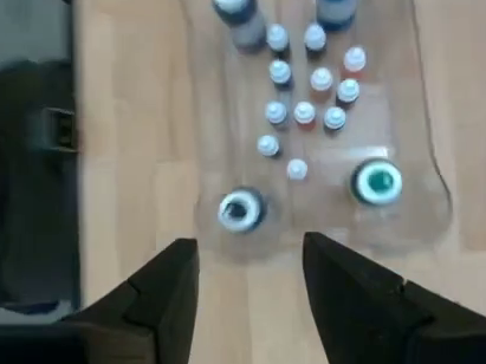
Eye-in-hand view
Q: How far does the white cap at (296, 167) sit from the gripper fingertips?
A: 9.5 inches.
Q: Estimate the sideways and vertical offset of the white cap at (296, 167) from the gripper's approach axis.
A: Right: 2.4 inches / down: 2.0 inches.
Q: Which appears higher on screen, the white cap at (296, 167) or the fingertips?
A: The white cap at (296, 167).
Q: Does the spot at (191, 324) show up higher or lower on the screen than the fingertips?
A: Lower.
